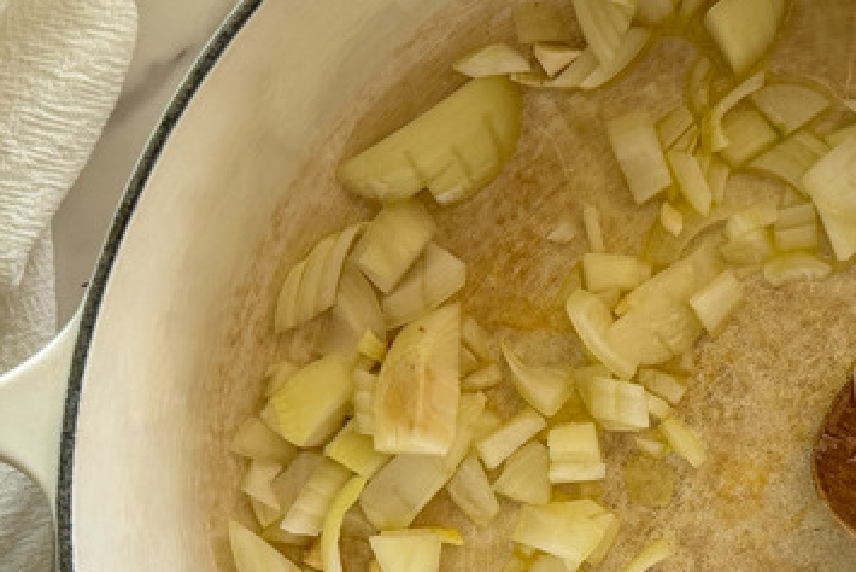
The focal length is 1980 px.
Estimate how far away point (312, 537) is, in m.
0.369
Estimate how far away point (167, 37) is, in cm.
37.3
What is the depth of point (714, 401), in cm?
37.8
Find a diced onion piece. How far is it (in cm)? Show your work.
Pixel: (442, 146)
Opposite edges: (353, 191), (522, 107)
Size in the image = √((522 − 353)² + (191 − 107)²) = 189 px
Real size ≈ 3.5 cm
Distance from the camera = focal length × real size ÷ size in the image = 1980 × 3.5 ÷ 189 = 36.7 cm
